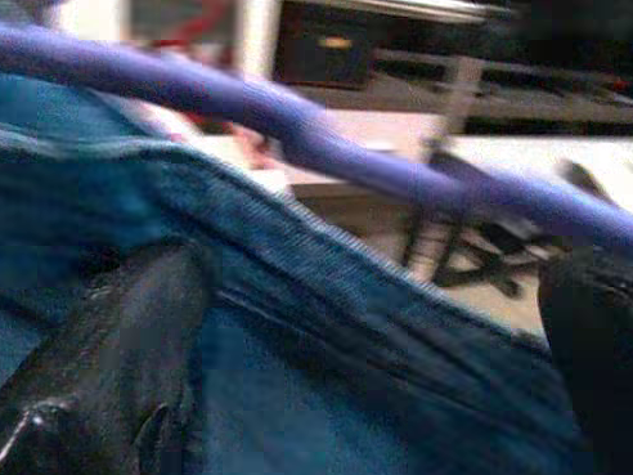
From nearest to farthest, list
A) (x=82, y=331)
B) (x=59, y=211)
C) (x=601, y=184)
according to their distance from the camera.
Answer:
(x=82, y=331)
(x=59, y=211)
(x=601, y=184)

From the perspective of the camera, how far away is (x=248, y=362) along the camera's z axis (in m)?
0.112

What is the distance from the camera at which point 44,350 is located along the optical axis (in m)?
0.065

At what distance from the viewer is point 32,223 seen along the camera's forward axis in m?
0.094

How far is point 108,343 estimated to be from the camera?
2.58 inches

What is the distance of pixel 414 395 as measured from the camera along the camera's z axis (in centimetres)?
11.0

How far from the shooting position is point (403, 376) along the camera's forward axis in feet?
0.357

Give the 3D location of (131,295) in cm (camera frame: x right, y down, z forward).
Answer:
(-2.5, 0.8, 7.3)

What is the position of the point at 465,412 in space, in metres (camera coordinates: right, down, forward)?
(0.031, 0.036, 0.109)

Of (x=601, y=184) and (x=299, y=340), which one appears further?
(x=601, y=184)

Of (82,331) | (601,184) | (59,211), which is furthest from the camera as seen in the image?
(601,184)

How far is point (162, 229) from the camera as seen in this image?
0.311 feet

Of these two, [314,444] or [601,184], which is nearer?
[314,444]

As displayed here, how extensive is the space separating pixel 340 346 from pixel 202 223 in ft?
0.124

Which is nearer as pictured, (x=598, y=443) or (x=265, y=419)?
(x=598, y=443)

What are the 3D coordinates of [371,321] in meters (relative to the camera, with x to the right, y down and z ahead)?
(0.011, 0.016, 0.103)

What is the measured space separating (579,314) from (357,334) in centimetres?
4.1

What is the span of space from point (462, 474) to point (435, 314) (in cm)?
4.0

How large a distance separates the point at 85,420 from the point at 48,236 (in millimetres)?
48

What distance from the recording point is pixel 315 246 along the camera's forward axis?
0.096 m

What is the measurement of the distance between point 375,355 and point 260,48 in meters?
0.896

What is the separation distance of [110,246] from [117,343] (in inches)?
1.36

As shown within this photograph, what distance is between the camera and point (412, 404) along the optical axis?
0.112m
